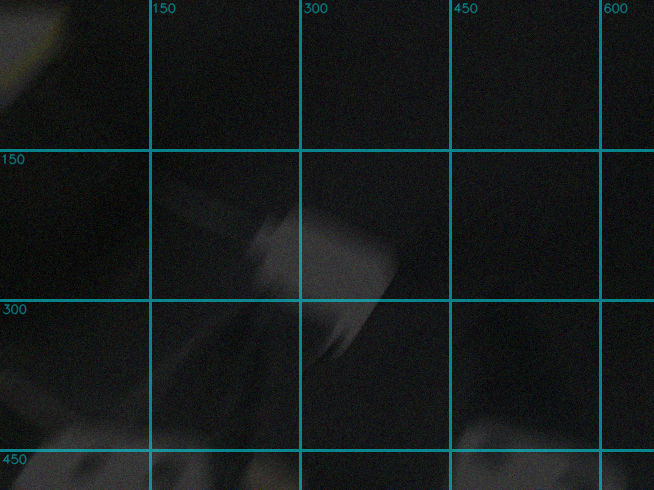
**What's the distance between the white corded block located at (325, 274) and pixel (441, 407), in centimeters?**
Looks like 10.5 cm.

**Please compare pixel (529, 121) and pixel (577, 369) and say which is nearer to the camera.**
Pixel (529, 121) is closer to the camera.

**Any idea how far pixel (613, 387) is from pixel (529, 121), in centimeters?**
Roughly 14.1 cm in a straight line.

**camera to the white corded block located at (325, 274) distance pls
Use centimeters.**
The white corded block located at (325, 274) sits about 17.6 cm away.

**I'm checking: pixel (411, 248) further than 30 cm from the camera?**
No

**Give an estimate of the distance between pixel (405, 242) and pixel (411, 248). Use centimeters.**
It's about 0.4 cm.

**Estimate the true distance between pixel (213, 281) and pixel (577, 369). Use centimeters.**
Straight line: 17.6 cm.

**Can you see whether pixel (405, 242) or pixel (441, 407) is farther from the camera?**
It's pixel (441, 407).

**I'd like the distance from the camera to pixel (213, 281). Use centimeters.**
20.4 cm from the camera.

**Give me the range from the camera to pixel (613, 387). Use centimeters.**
22.6 cm or so.

